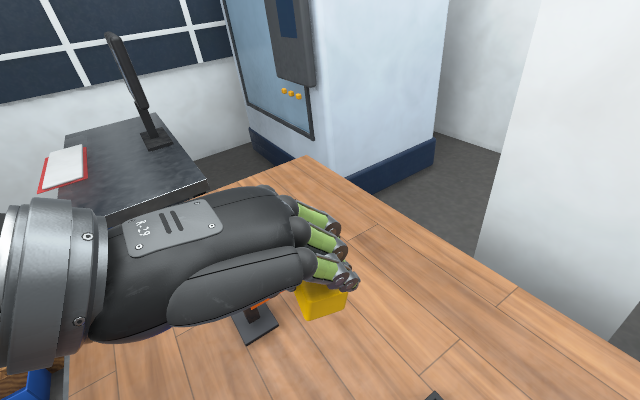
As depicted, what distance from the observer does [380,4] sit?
5.936 feet

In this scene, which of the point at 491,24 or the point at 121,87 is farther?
the point at 121,87

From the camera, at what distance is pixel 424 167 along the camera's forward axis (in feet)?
9.016

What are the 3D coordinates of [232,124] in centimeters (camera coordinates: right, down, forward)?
(-99.1, -85.5, 347.6)

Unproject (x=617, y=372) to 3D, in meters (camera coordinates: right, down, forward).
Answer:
(0.522, 0.303, 0.539)

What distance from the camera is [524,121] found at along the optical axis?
1026mm

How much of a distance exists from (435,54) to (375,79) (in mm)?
585

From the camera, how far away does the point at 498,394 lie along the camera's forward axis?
529mm

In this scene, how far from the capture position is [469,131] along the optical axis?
3.067 meters

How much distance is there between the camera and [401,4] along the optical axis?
1.891 m

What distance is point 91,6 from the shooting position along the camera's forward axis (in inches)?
94.71

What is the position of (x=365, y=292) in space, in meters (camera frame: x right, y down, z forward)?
(0.108, 0.219, 0.728)

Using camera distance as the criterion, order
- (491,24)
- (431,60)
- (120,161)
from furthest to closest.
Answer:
(491,24) > (431,60) > (120,161)

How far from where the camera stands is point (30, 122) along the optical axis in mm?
2524

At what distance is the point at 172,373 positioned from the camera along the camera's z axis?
0.615 metres

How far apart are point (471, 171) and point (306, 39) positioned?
71.73 inches

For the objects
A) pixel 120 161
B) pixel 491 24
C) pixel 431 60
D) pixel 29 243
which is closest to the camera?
pixel 29 243

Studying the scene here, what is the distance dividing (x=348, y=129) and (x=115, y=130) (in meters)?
1.596

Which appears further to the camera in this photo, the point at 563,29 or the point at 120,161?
the point at 120,161

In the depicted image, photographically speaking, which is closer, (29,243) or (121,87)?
(29,243)

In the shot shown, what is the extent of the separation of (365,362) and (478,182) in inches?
91.96

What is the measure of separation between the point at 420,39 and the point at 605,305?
1.823m

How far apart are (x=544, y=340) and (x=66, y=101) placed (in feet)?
11.292
